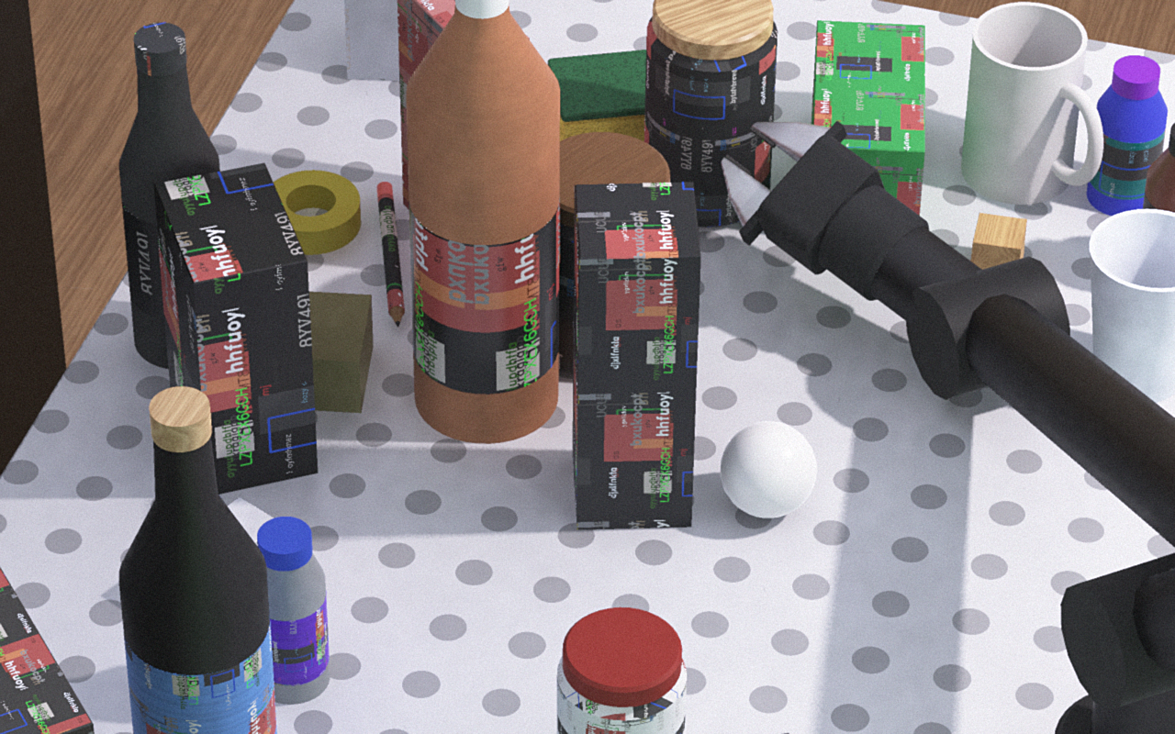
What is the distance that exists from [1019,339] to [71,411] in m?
0.58

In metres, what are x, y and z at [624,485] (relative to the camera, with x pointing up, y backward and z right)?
(-0.069, -2.331, 0.022)

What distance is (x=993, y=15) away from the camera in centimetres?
256.4

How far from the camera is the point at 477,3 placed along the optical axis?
2230mm

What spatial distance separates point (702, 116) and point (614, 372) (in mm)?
284

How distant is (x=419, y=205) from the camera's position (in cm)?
231.4

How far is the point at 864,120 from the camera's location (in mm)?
2525

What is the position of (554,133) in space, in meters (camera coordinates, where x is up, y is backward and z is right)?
(0.134, -2.291, -0.019)

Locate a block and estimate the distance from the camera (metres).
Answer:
(341, 350), 2.411 metres

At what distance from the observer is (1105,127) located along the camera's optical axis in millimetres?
2540

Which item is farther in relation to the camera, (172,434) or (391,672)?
(391,672)

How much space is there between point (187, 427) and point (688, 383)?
401 mm

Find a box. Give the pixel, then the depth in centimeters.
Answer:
(240, 321), 229.2 centimeters

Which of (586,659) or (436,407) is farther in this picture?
(436,407)

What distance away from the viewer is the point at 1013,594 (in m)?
2.32

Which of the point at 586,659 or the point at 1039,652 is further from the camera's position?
the point at 1039,652

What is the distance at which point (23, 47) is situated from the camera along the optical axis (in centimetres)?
301.2

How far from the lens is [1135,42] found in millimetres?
4127

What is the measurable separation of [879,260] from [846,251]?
0.02 m
